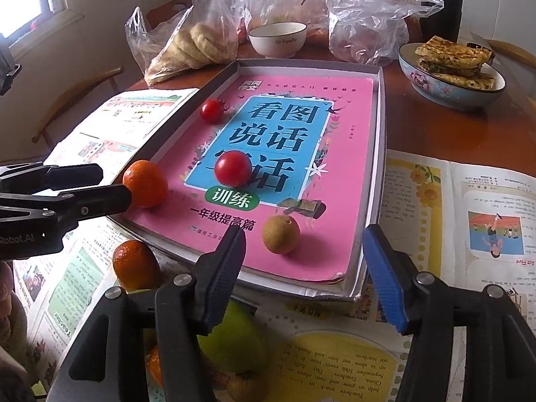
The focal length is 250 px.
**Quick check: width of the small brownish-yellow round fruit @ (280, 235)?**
Roughly 2.4 centimeters.

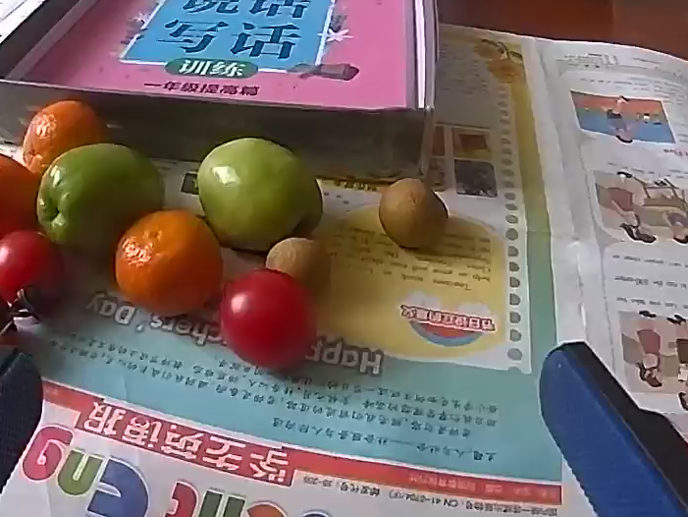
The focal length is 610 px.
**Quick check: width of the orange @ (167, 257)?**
Roughly 3.7 centimeters.

